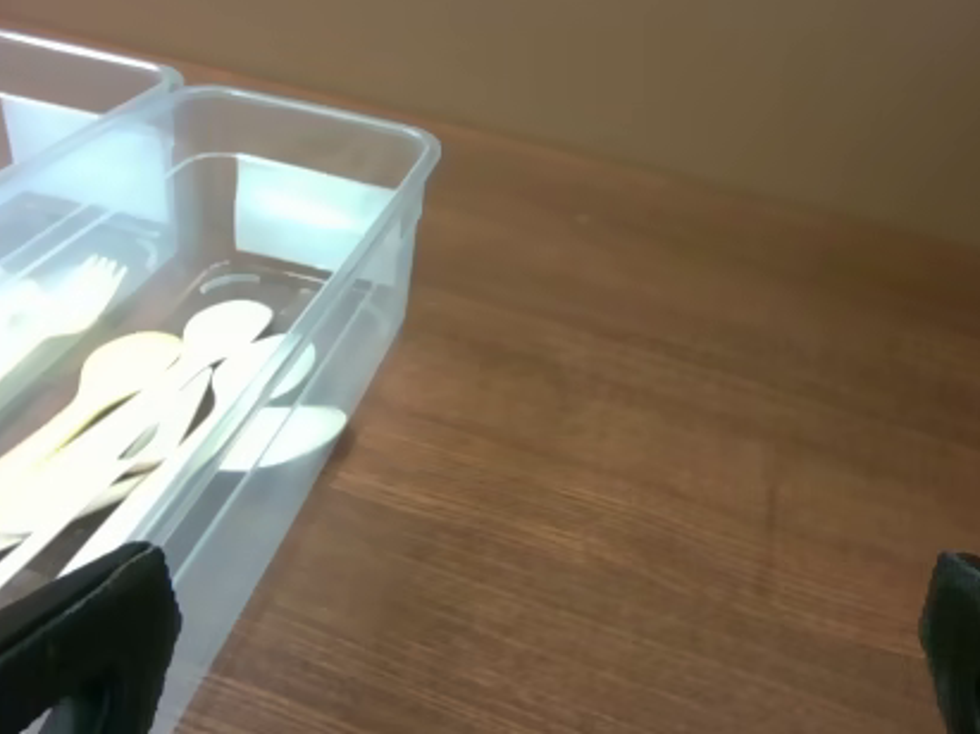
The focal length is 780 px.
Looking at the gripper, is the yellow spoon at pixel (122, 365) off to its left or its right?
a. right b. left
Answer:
b
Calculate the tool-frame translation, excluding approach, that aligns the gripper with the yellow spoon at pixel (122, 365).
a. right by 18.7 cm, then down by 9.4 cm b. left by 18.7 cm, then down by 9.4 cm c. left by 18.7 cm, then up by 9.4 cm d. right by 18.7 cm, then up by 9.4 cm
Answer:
b
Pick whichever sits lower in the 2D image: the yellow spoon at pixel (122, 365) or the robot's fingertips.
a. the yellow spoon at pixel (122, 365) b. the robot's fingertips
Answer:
b
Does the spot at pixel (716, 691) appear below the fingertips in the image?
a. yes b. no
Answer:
a
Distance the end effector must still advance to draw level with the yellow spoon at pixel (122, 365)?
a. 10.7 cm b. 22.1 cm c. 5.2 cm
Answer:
b
